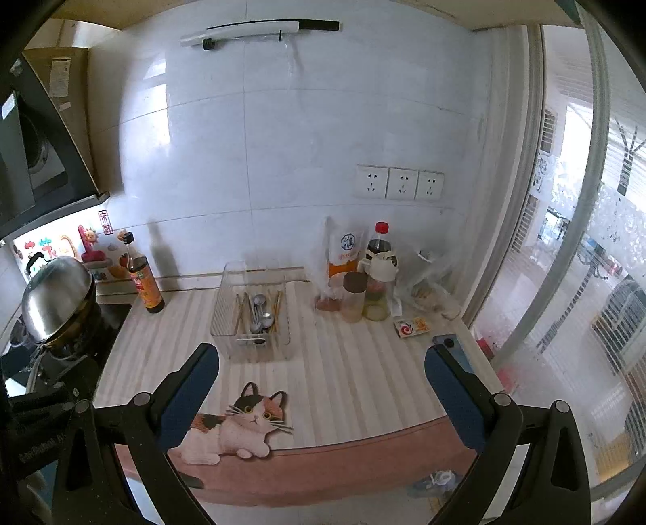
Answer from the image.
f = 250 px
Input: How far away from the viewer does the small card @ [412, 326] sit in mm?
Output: 588 mm
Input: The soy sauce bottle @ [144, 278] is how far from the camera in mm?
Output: 527 mm
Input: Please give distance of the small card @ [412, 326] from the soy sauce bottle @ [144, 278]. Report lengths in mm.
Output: 703 mm
